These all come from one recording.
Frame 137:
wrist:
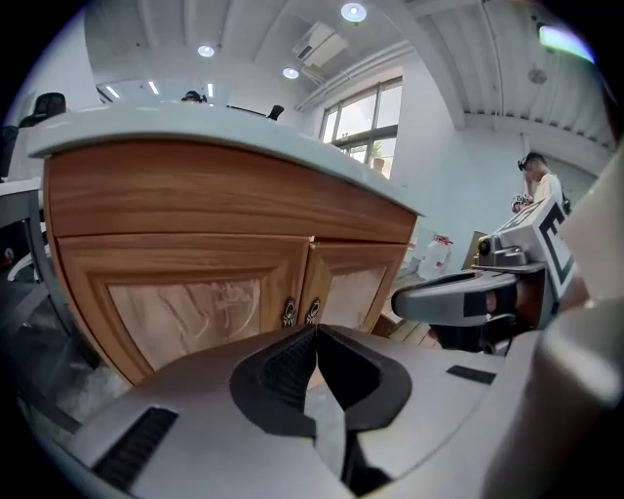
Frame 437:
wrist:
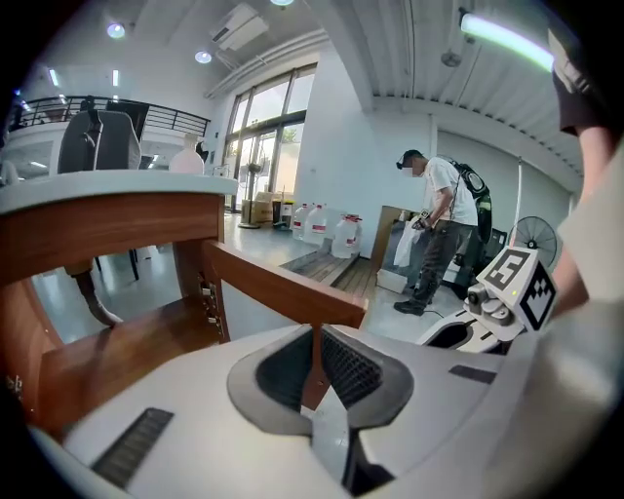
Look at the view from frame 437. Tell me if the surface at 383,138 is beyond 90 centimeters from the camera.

yep

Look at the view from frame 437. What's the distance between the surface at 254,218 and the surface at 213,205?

261.6 centimeters

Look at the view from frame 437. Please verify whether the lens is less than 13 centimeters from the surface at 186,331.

nope

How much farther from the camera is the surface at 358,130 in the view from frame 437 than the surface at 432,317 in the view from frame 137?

196.8 centimeters

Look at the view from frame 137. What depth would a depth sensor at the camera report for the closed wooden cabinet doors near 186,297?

11.5 centimeters

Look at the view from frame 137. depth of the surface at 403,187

235.1 centimeters

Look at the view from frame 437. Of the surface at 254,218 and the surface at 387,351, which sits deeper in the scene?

the surface at 254,218

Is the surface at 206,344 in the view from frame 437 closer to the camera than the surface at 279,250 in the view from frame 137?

nope

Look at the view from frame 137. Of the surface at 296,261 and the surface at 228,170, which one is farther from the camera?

the surface at 296,261

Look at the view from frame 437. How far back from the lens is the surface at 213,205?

21.9 centimeters

